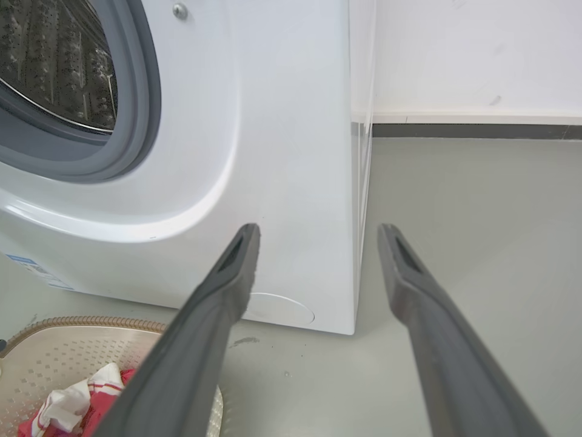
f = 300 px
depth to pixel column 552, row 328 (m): 0.432
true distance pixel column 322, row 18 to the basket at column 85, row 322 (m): 0.457
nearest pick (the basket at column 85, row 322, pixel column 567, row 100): basket at column 85, row 322
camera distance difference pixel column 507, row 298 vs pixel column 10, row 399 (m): 0.076
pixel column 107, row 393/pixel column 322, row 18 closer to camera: pixel column 322, row 18
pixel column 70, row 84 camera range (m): 0.541
